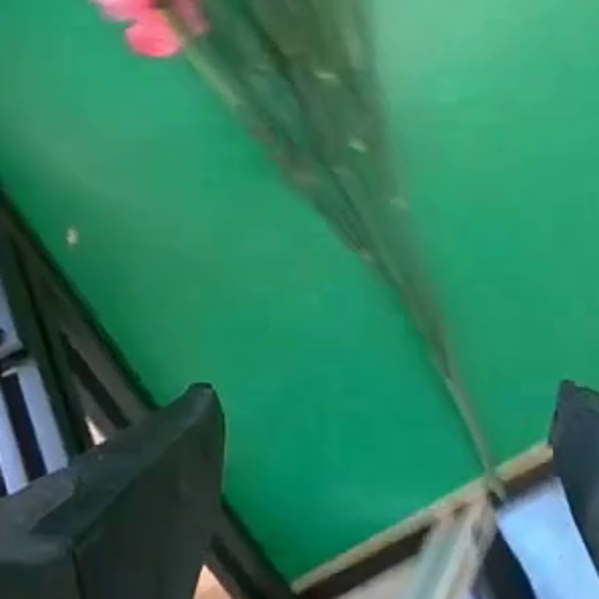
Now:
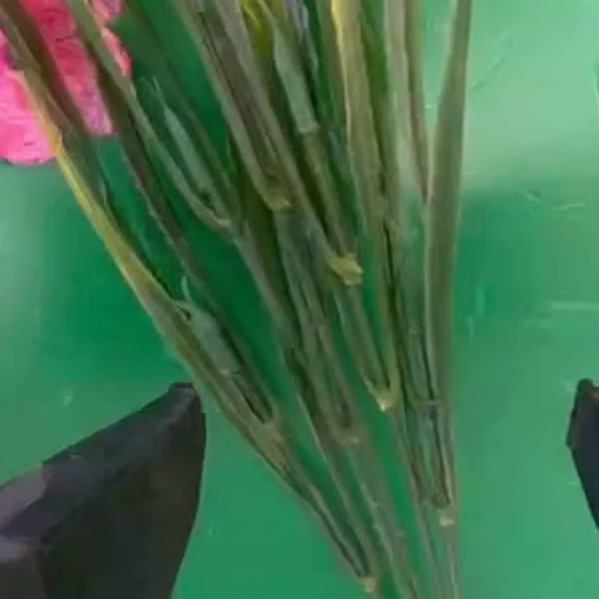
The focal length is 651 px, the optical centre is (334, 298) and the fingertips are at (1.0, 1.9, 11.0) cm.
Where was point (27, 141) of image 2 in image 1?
[169, 44]
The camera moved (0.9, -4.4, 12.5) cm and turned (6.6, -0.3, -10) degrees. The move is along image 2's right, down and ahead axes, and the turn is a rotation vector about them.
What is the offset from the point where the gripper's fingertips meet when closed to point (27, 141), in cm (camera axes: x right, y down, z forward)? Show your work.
In image 1: (169, 44)
Lens distortion: small
Corrected for the turn = (169, 44) rotated by (-6.6, 0.3, 10) degrees = (217, 104)
Parallax in x = 217 - 27 = 190 px
Pixels from centre = 217 - 334 = -117 px
Depth = (focal length * move right - pixels from centre * move ahead) / parallax = (651 * 0.9 - (-117) * 12.5) / 190 = (585.9 - (-1462.5)) / 190 = 2048.4 / 190 = 10.8 cm
Right of the camera = (x - centre x) * depth / focal length = (27 - 334) * 10.8 / 651 = -5.1 cm
Down from the camera = (y - centre y) * depth / focal length = (141 - 298) * 10.8 / 651 = -2.6 cm
Offset = (right, down, depth) - fingertips = (-5.1, -2.6, 10.8) - (1.0, 1.9, 11.0) = (-6.1, -4.5, -0.2) cm
Would closing now pinch that exact spot? no
